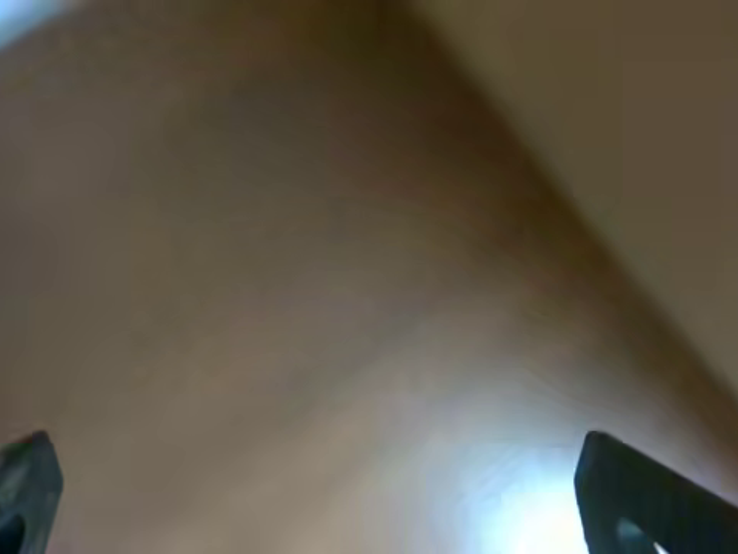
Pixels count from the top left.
Would you say pixel (617, 62) is behind pixel (457, 40), depth-wise, from the camera's view? Answer yes or no.
no
Which is nearer to the camera, would you say: pixel (363, 457) or pixel (501, 203)?
pixel (363, 457)
What's the distance from my viewpoint to pixel (463, 517) (m)?
0.414 meters
In three-dimensional space, how far apart are pixel (501, 203) and pixel (563, 347) (m)?
0.140 meters
How far into the scene is pixel (563, 347), counting from the camera (m)?
0.459 meters
